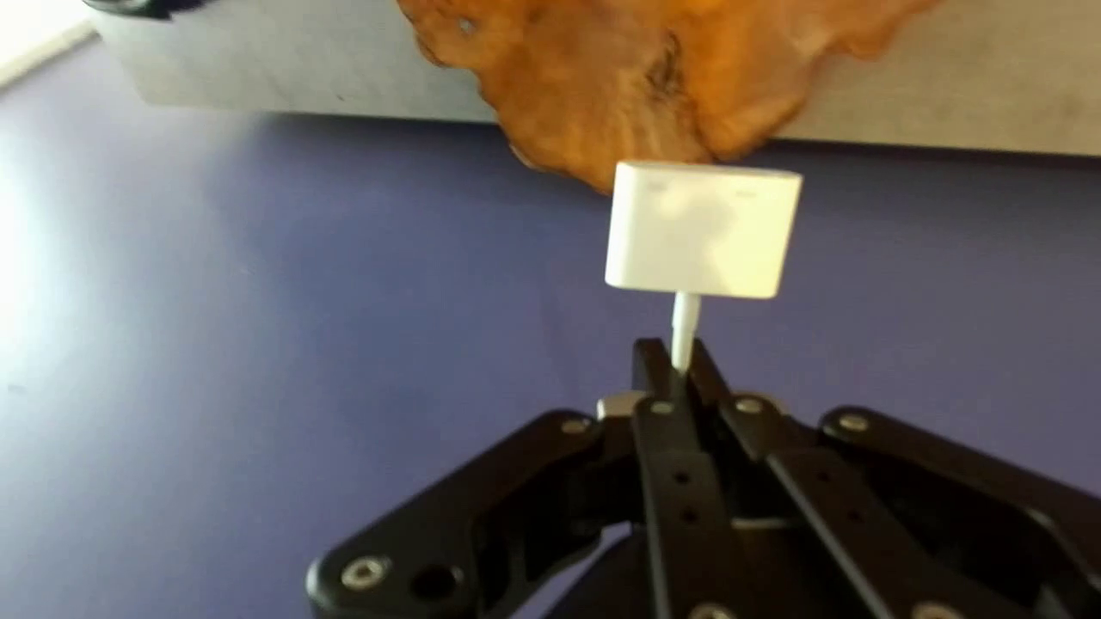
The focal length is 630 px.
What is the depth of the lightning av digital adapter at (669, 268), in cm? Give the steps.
Physical size ≈ 3.6 cm
Edges: (606, 262), (780, 279)
Size in pixels = sqrt((780 - 606)^2 + (279 - 262)^2) = 175 px
Distance = focal length * physical size / size in pixels = 630 * 3.6 / 175 = 13.0 cm
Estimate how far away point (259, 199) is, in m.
0.437
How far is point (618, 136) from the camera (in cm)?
35.0
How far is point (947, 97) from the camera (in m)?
0.314
